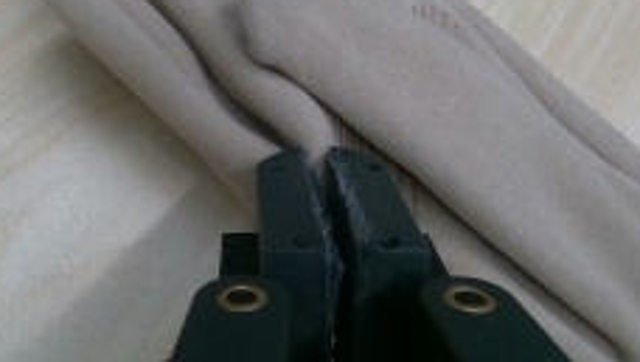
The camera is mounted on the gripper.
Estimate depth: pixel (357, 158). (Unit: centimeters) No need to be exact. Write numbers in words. ten centimetres
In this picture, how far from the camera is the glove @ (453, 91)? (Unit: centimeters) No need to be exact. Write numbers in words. eleven centimetres
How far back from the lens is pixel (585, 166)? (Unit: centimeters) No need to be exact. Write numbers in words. eleven centimetres
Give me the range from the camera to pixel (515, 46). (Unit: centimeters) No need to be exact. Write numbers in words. fifteen centimetres
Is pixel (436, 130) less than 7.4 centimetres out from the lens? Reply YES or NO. NO
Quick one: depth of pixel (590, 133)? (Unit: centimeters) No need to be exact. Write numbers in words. fourteen centimetres
